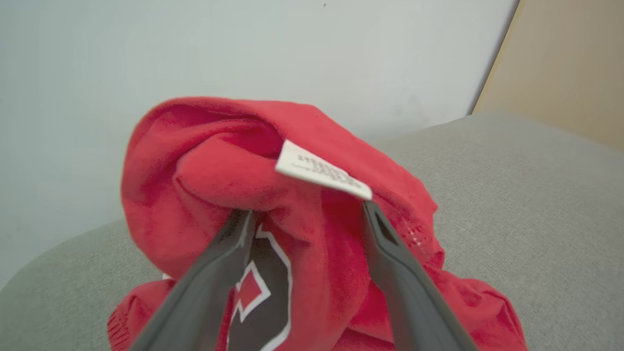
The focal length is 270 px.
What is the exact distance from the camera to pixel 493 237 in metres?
0.240

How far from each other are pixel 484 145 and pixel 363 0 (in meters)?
0.366

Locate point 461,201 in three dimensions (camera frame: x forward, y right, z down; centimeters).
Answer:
(28.5, 16.4, 2.9)

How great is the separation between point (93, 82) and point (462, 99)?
0.971 metres

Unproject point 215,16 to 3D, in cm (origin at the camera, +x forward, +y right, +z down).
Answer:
(41.3, -15.0, -24.6)

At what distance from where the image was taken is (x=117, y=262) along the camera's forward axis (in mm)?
216

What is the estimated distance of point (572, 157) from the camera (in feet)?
1.318

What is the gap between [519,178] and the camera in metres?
0.335

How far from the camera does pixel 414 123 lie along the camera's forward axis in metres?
0.833

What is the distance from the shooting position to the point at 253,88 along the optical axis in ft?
1.648

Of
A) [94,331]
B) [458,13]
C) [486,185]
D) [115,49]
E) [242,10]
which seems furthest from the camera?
[458,13]

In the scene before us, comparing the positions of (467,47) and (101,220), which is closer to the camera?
(101,220)

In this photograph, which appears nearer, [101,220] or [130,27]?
[130,27]

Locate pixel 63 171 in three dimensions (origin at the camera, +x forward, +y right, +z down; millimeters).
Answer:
(398, -394, -7)

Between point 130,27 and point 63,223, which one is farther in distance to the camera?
point 63,223

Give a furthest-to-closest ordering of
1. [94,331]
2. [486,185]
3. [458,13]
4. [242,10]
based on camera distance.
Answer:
[458,13]
[242,10]
[486,185]
[94,331]

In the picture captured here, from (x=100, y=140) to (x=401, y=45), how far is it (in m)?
0.656

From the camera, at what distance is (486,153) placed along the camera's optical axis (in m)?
0.397

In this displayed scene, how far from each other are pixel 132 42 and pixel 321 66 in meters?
0.333

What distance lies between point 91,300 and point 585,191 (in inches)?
21.32

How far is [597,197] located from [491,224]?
0.624 ft

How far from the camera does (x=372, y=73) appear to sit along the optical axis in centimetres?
64.1

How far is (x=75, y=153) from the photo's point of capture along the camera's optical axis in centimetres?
39.8
